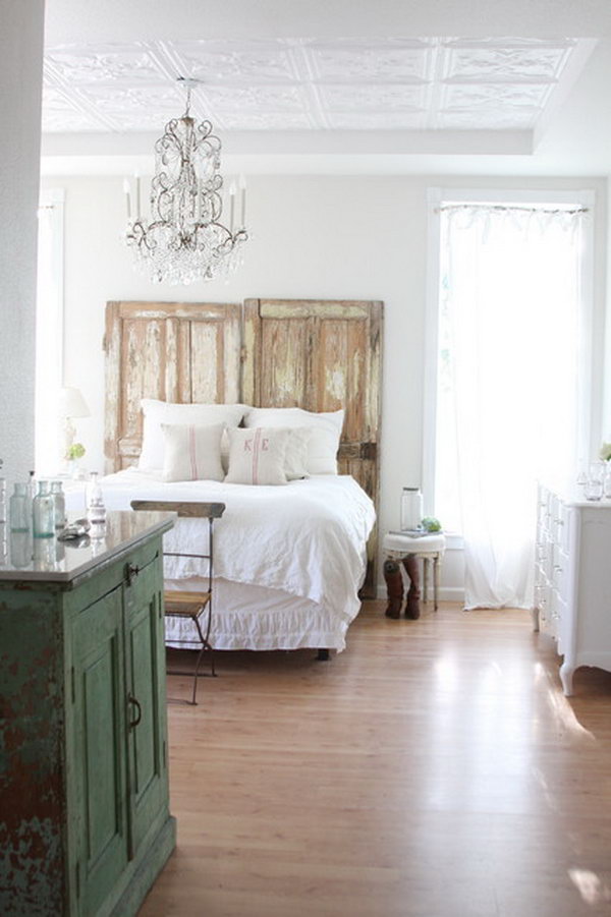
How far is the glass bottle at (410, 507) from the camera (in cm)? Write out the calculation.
Edges: (412, 487), (411, 532)
Physical span ≈ 28.4 cm
Apparent span = √((412 − 411)² + (532 − 487)²) = 45 px
Focal length ≈ 960 px
Distance from the camera = focal length × physical span / apparent span = 960 × 28.4 / 45 = 605.9 cm
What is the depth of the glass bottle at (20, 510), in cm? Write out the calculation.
Edges: (20, 482), (20, 532)
Physical span ≈ 12.0 cm
Apparent span = 532 − 482 = 50 px
Distance from the camera = focal length × physical span / apparent span = 960 × 12.0 / 50 = 230.4 cm
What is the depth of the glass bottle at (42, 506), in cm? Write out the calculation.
Edges: (43, 480), (43, 539)
Physical span ≈ 14.1 cm
Apparent span = 539 − 480 = 59 px
Distance from the camera = focal length × physical span / apparent span = 960 × 14.1 / 59 = 229.4 cm
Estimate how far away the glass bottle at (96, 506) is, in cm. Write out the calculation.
Edges: (95, 473), (96, 539)
Physical span ≈ 18.1 cm
Apparent span = √((96 − 95)² + (539 − 473)²) = 66 px
Distance from the camera = focal length × physical span / apparent span = 960 × 18.1 / 66 = 263.3 cm
